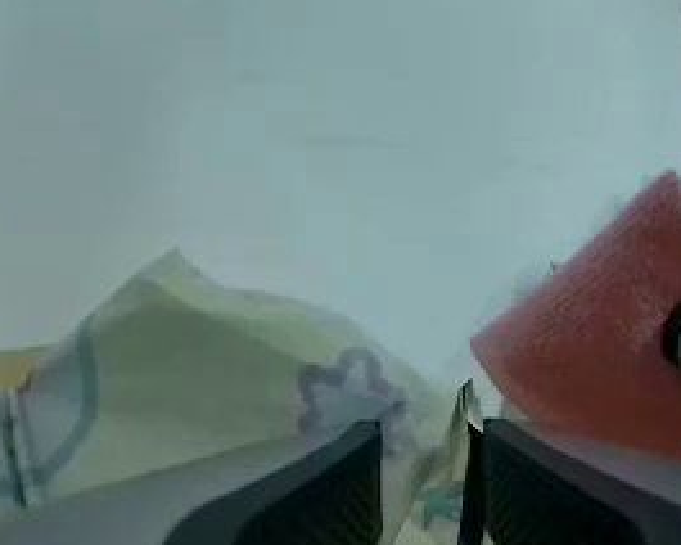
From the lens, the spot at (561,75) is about seventy-five centimetres away.
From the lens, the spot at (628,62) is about ninety-six centimetres away.
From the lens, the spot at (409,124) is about fifty-six centimetres away.
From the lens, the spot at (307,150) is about forty-nine centimetres away.
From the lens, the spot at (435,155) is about sixty-one centimetres away.
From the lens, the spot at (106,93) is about thirty-five centimetres away.
